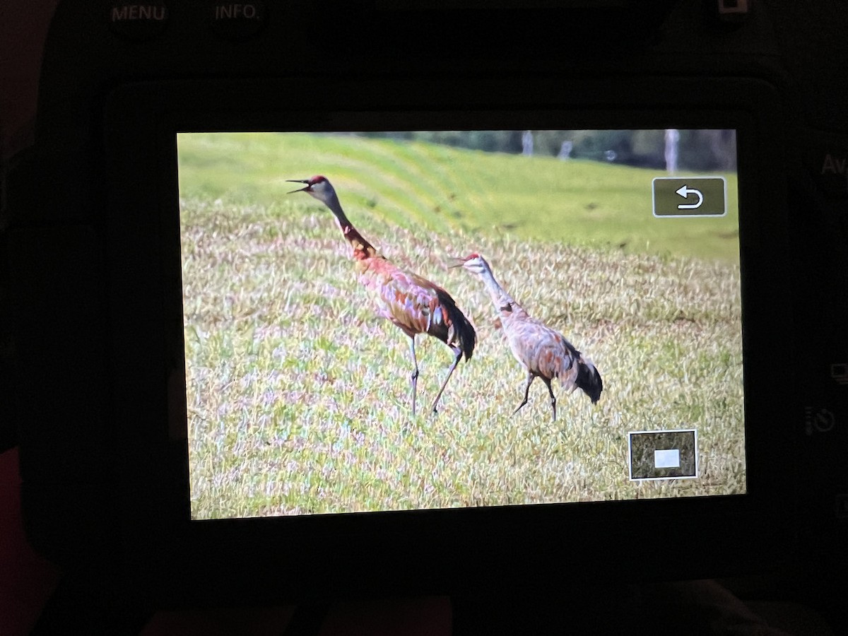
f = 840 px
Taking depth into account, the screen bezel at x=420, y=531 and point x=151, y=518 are 3 centimeters apart.
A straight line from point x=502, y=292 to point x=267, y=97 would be 3 centimeters long.
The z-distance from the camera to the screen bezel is 10 centimeters.
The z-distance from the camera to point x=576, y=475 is 10 centimeters.
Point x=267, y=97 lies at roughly 9 centimeters from the camera.
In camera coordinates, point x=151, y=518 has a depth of 9 centimeters.
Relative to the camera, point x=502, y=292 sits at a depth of 9 centimeters.
